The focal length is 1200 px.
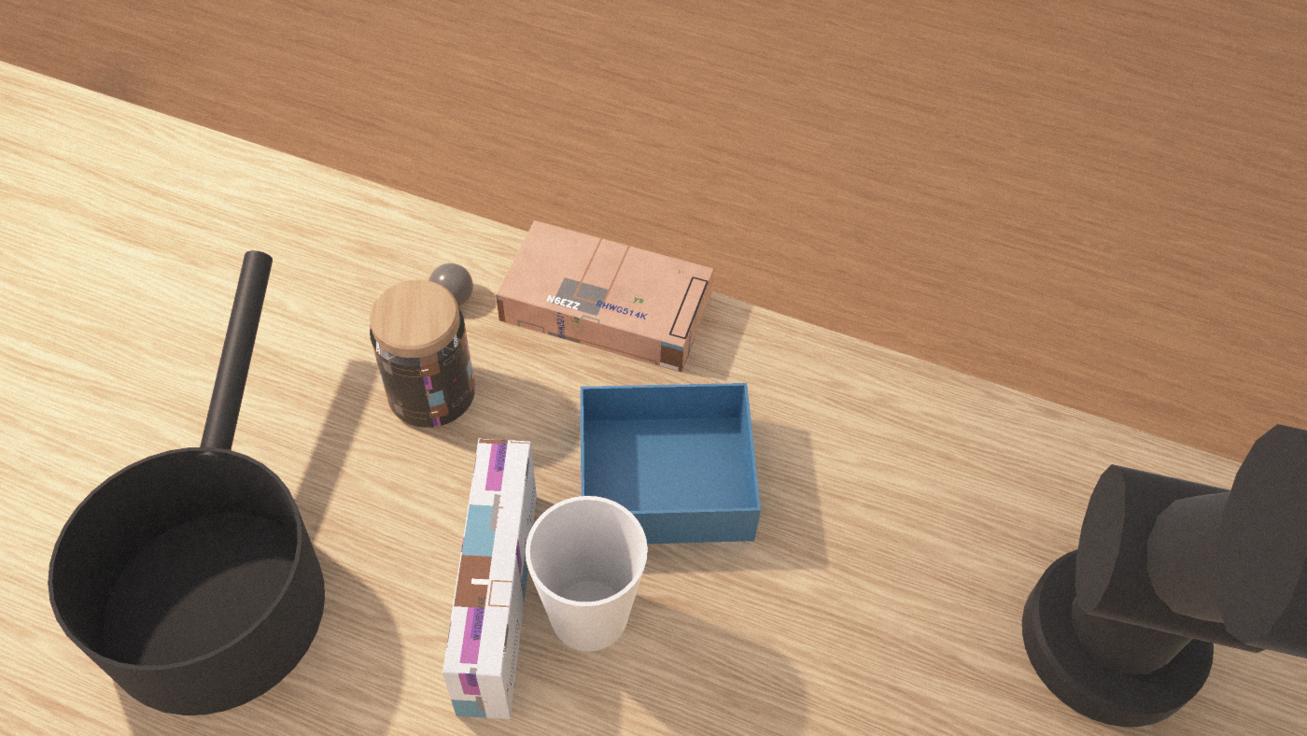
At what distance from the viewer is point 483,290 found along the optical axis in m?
1.090

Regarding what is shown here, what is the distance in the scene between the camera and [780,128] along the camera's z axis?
219.4 centimetres

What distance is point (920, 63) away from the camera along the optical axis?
7.568 feet

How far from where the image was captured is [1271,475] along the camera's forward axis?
0.542 metres

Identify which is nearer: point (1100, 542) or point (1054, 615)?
point (1100, 542)

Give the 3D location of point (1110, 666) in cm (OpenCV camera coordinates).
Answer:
(32.8, 21.4, 86.0)

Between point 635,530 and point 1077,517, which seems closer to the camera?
point 635,530

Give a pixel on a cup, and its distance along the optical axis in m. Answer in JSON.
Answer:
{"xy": [586, 569], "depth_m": 0.911}

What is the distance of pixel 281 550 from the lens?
93.2 centimetres

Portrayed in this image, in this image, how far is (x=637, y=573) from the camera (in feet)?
2.667

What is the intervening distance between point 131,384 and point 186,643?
0.253 m

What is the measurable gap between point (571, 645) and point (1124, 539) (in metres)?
0.396

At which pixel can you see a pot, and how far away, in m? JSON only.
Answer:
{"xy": [193, 558], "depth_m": 0.926}

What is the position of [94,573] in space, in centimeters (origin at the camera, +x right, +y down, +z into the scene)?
(-41.1, 15.1, 88.1)

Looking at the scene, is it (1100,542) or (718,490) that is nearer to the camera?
(1100,542)

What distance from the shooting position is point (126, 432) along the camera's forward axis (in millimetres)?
994

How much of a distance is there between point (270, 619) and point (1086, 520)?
566 mm

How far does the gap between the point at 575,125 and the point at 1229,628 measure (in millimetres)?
1772

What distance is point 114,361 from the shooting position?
103.4cm
